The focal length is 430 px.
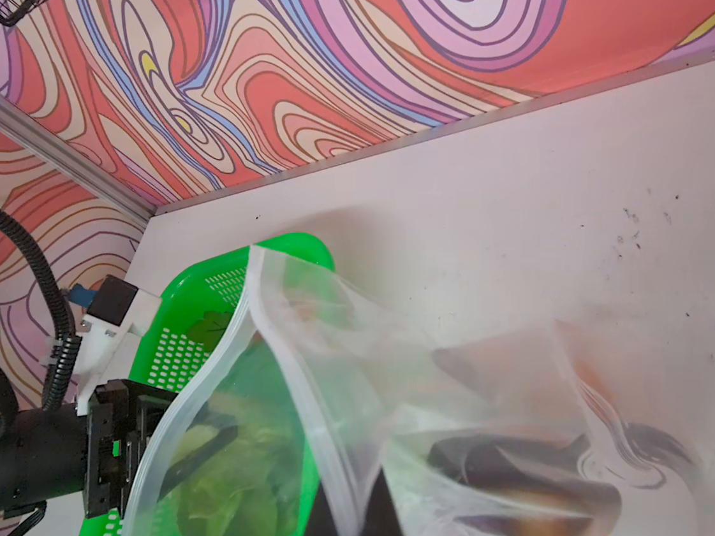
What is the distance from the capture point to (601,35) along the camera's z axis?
0.450m

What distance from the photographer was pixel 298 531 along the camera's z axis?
0.966ft

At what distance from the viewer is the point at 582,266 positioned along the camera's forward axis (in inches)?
15.67

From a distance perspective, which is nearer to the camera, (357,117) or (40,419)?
(40,419)

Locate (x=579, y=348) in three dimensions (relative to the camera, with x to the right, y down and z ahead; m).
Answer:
(0.187, 0.062, 0.372)

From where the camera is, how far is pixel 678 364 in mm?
333

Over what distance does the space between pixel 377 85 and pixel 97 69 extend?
1.391 ft

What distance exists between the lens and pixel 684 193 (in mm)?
380

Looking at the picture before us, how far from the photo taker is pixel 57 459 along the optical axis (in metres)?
0.289

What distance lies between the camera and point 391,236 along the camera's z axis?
0.530 m

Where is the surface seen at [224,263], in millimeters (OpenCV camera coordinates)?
(-162, -7, 523)

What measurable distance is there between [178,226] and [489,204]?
22.94 inches

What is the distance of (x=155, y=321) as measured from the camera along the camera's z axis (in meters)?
0.531

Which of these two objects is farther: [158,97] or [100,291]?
[158,97]

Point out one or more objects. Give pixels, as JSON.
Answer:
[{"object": "zip-top bag", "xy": [461, 391]}]

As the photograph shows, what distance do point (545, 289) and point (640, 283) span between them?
0.245 ft

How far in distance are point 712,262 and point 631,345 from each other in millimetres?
91

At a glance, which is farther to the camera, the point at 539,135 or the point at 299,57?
the point at 299,57
